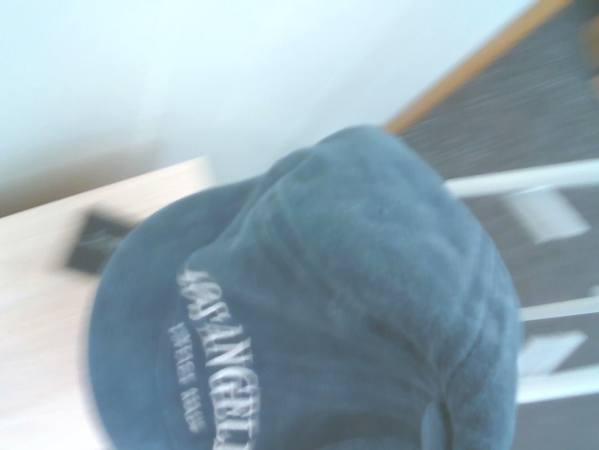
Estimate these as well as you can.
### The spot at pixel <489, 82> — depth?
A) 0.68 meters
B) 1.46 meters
B) 1.46 meters

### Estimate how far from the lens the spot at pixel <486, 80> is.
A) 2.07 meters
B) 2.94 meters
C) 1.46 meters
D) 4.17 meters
C) 1.46 meters

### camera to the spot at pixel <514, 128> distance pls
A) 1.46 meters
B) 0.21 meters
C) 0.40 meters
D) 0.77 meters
A) 1.46 meters

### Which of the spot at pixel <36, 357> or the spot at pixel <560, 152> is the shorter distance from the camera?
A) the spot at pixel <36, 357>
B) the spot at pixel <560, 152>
A) the spot at pixel <36, 357>

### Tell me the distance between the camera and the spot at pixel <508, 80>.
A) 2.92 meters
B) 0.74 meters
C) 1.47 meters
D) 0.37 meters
C) 1.47 meters

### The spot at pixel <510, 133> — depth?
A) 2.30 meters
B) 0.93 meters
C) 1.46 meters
C) 1.46 meters

